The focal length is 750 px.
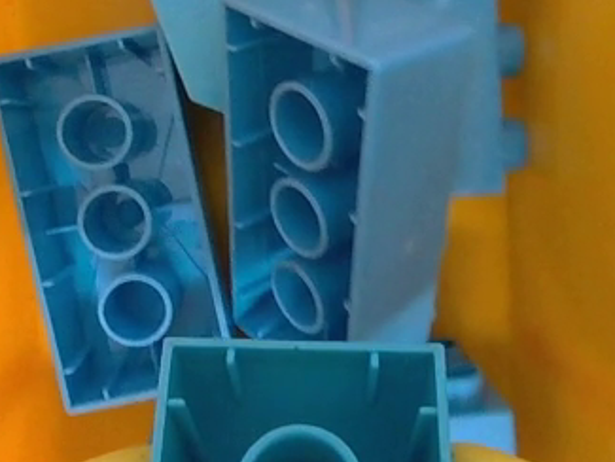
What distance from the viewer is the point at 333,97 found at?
3.97 inches

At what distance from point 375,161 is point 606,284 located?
0.039 m

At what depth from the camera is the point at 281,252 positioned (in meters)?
0.128

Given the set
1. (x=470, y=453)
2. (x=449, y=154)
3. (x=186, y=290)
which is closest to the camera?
(x=470, y=453)

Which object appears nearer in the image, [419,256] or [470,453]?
[470,453]

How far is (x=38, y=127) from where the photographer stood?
12.9 cm

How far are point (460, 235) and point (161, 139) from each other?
6.3cm

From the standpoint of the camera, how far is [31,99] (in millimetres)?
128

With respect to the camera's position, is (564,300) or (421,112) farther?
(564,300)

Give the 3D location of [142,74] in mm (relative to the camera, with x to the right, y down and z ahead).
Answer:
(-28, -27, 127)

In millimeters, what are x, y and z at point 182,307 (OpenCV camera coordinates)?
(-22, 14, 132)

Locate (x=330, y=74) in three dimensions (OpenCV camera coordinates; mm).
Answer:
(3, -21, 101)

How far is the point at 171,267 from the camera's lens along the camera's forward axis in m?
0.131

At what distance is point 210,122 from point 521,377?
77 millimetres

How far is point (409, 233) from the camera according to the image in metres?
0.113

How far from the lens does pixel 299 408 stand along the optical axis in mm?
94

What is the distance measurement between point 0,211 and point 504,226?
0.096 m

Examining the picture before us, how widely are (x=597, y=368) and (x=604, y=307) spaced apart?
0.011 m

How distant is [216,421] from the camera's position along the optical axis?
3.70 inches

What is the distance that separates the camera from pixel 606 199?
0.106 m

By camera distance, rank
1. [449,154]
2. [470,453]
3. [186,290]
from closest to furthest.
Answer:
1. [470,453]
2. [449,154]
3. [186,290]
